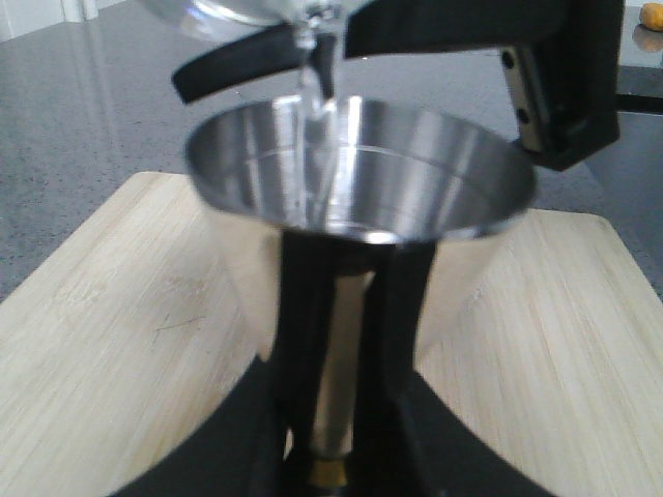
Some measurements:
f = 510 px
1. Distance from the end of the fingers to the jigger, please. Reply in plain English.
About 2.7 in.
